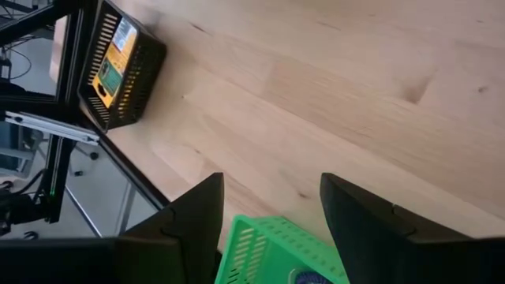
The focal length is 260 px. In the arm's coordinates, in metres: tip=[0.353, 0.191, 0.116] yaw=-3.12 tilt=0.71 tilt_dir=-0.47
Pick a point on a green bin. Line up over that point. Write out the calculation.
Green bin: pixel (271, 252)
Spot straight below the gripper: (360, 157)
Offset right in the image ≈ -0.083 m
Offset up in the image ≈ -0.104 m
Image right, in the arm's axes = (cos(yaw), sin(yaw)) = (cos(-3.12), sin(-3.12)) = (-1.000, -0.022)
Image up, in the arm's axes = (-sin(yaw), cos(yaw)) = (0.022, -1.000)
Move = offset right × image right + offset up × image up = -0.083 × (-1.000, -0.022) + (-0.104) × (0.022, -1.000) = (0.081, 0.106) m
New position = tip + move = (0.353, 0.191) + (0.081, 0.106) = (0.434, 0.297) m
Distance to move = √(0.081² + 0.106²) = 0.133 m
Lined up before moving (within 0.02 m)? 0.133 ≥ 0.02, so no
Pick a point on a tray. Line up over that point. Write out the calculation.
Tray: pixel (118, 67)
Spot straight below the gripper: (360, 157)
Offset right in the image ≈ -0.303 m
Offset up in the image ≈ 0.108 m
Image right, in the arm's axes = (cos(yaw), sin(yaw)) = (cos(-3.12), sin(-3.12)) = (-1.000, -0.022)
Image up, in the arm's axes = (-sin(yaw), cos(yaw)) = (0.022, -1.000)
Move = offset right × image right + offset up × image up = -0.303 × (-1.000, -0.022) + 0.108 × (0.022, -1.000) = (0.305, -0.101) m
New position = tip + move = (0.353, 0.191) + (0.305, -0.101) = (0.658, 0.090) m
Distance to move = √(0.305² + (-0.101)²) = 0.321 m
Lined up before moving (within 0.02 m)? 0.321 ≥ 0.02, so no
